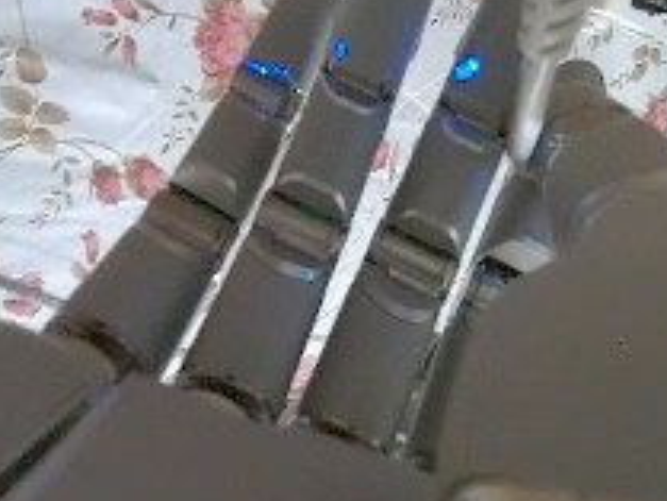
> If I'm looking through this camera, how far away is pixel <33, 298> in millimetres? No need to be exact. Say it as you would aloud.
five hundred fifty-seven millimetres
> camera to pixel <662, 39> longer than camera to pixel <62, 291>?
yes
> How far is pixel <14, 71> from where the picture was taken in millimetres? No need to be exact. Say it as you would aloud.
five hundred millimetres
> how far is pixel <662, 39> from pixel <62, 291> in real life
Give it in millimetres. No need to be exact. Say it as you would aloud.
six hundred sixty-nine millimetres
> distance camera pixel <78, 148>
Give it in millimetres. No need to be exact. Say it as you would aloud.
five hundred thirty-seven millimetres
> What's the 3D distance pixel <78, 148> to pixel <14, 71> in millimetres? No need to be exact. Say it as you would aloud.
sixty-four millimetres
